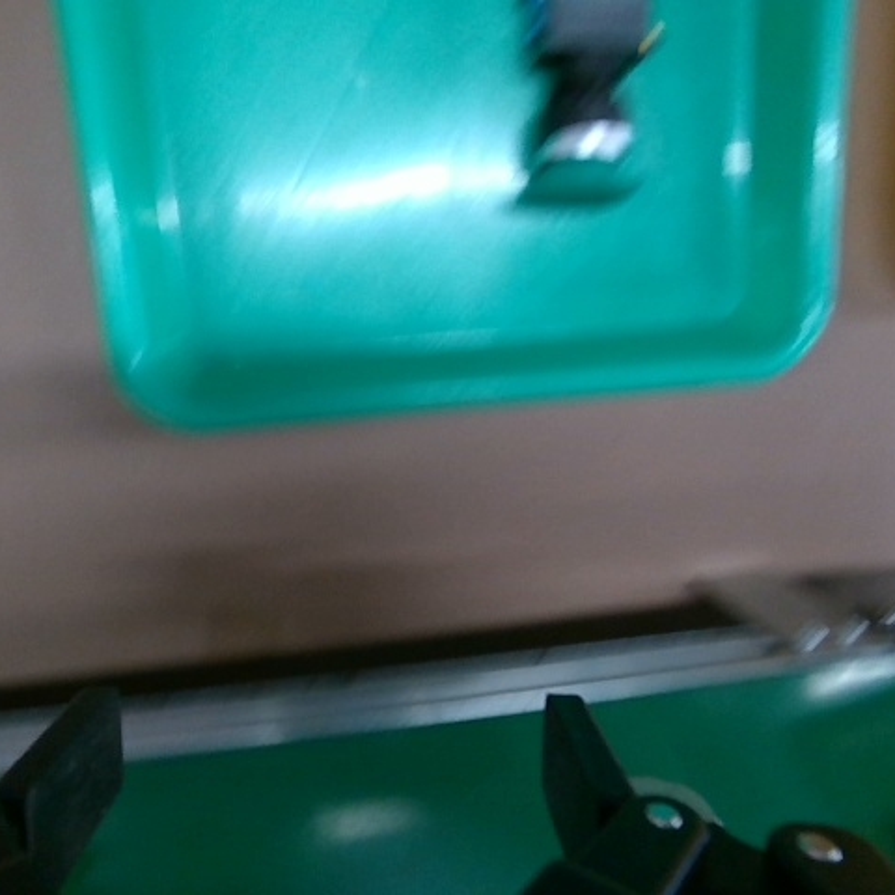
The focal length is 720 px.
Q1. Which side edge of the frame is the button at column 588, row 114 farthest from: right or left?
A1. left

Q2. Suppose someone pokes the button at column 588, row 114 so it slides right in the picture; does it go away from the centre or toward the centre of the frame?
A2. away from the centre

